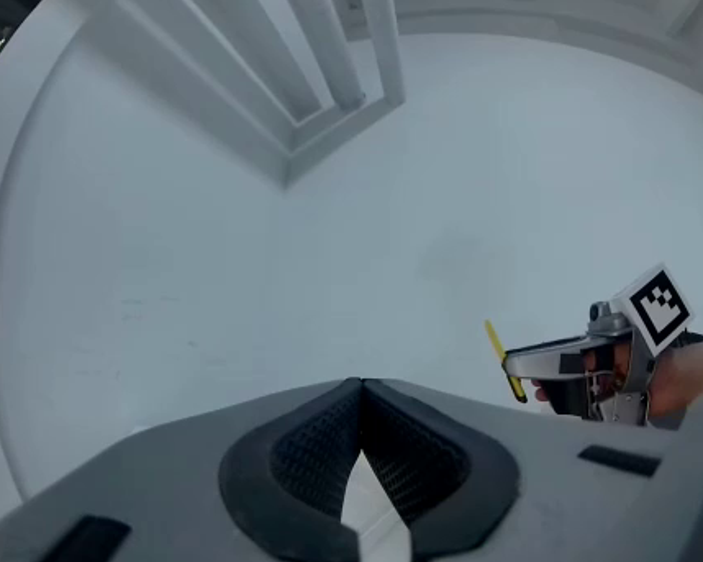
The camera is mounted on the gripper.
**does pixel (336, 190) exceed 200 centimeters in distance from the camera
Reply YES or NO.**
NO

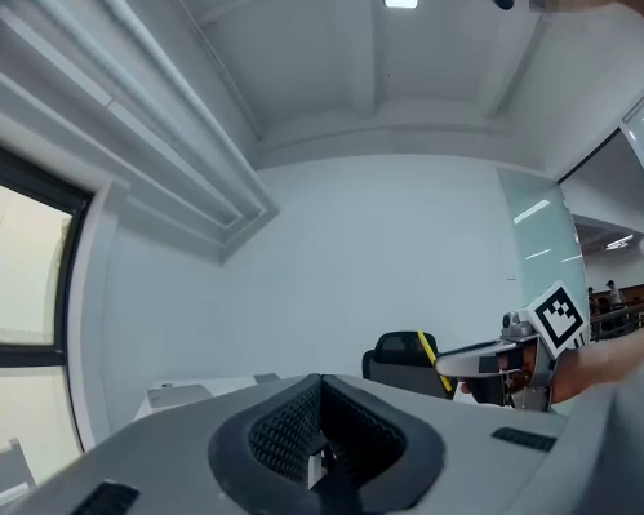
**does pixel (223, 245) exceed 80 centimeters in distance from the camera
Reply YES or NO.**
YES

